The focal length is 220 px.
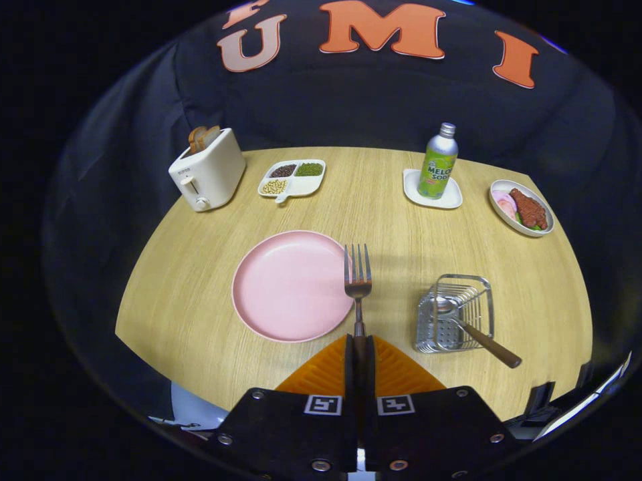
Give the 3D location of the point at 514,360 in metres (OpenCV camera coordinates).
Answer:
(0.156, 0.117, 0.100)

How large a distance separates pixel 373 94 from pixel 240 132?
55.1cm

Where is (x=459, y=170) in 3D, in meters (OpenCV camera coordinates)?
(0.368, -0.232, 0.487)

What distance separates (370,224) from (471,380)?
0.359 metres

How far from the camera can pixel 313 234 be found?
381mm

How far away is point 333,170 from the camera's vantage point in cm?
54.1

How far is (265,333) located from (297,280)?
11.1 centimetres

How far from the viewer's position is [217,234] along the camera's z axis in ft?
1.483

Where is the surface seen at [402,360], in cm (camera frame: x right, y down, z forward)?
(4.0, 7.4, 9.4)

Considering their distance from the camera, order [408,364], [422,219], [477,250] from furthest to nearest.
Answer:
[422,219], [477,250], [408,364]

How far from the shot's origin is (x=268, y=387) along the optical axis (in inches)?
9.47

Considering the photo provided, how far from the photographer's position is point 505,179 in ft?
1.460

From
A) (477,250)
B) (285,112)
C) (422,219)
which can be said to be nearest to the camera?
(477,250)

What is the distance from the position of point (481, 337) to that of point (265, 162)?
0.692 m

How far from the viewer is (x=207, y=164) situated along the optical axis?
405 millimetres

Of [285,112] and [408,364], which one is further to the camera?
[285,112]

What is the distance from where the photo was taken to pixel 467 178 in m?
0.461

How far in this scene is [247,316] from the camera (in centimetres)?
30.7

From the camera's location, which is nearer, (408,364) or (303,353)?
(408,364)

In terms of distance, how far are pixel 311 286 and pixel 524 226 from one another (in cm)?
47.5

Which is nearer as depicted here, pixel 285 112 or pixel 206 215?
pixel 206 215

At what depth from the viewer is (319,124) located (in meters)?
0.646

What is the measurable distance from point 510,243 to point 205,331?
61.3cm
